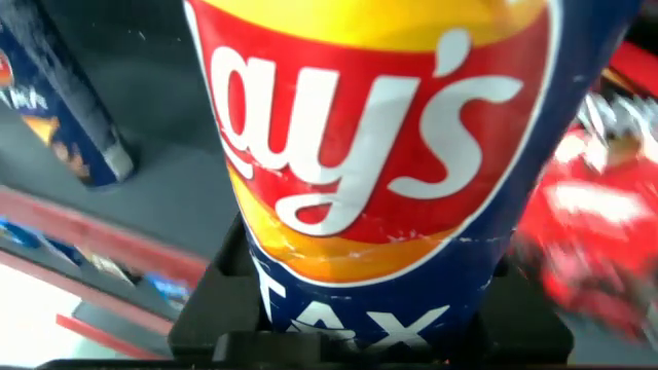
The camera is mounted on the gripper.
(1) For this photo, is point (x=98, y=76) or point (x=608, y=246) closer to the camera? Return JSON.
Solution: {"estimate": "point (x=608, y=246)"}
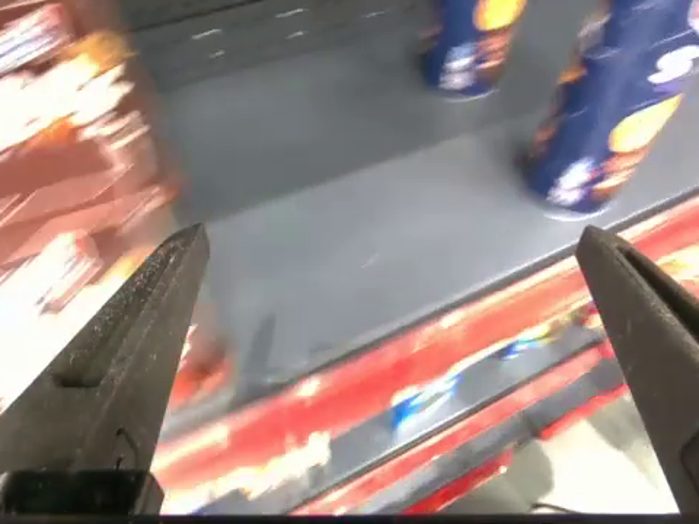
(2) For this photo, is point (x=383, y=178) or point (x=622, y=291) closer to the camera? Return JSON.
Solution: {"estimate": "point (x=622, y=291)"}
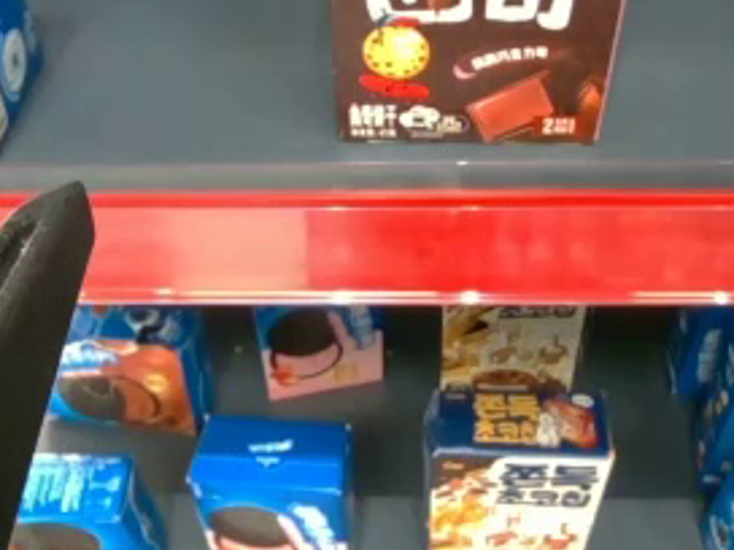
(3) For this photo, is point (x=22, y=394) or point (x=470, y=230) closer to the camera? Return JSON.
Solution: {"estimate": "point (x=22, y=394)"}
